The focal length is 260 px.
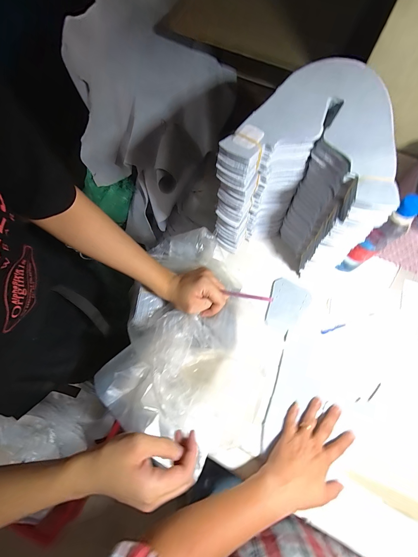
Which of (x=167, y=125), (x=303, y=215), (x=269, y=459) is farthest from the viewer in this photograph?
(x=167, y=125)

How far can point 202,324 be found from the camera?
449 mm

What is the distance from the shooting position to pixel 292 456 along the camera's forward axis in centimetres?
42.8

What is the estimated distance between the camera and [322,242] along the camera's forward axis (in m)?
0.445

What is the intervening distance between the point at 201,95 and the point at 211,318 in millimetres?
674

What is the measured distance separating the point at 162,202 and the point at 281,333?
0.650m

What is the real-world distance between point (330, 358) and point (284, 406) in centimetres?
13.5

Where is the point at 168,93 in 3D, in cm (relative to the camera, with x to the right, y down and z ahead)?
(-12.3, -56.9, 78.9)

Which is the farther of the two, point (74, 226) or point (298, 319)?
point (298, 319)

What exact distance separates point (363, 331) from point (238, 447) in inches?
13.56

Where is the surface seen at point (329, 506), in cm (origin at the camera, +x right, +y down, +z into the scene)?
(20.7, 39.1, 44.2)

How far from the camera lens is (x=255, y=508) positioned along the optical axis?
1.253 ft

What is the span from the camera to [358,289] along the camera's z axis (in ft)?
1.872

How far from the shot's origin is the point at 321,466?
427 millimetres

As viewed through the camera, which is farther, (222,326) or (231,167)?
(222,326)

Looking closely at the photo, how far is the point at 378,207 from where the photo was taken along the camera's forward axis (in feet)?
1.108

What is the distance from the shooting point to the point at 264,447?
0.468 m

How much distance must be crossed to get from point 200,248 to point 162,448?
33.5cm

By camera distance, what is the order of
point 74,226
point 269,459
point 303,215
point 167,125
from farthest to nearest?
point 167,125, point 303,215, point 269,459, point 74,226

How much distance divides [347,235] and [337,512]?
1.535 feet

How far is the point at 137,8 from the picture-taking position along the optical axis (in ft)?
2.765

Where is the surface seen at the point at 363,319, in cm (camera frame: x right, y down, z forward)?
(33.0, 8.9, 55.2)

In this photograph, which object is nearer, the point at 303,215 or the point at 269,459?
the point at 269,459
